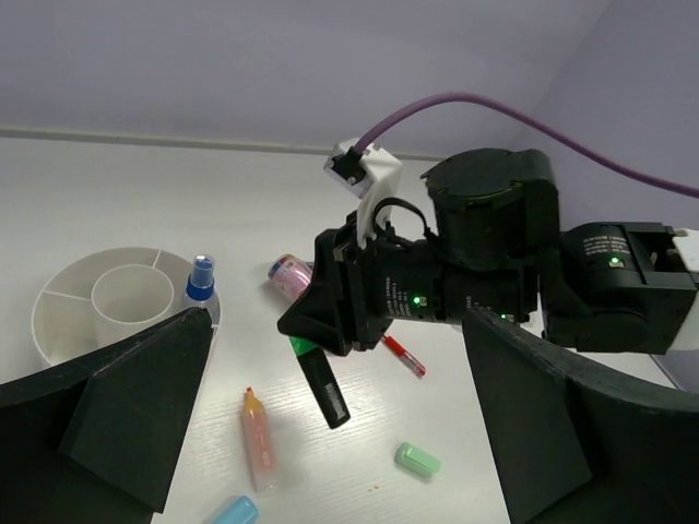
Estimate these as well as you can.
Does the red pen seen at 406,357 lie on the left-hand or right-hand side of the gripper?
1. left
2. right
2. right
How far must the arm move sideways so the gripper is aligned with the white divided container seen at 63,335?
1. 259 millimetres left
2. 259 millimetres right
1. 259 millimetres left
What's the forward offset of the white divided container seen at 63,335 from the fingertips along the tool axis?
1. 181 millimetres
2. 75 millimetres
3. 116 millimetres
3. 116 millimetres
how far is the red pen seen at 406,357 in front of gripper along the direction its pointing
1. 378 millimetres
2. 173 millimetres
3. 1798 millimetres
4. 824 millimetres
2. 173 millimetres
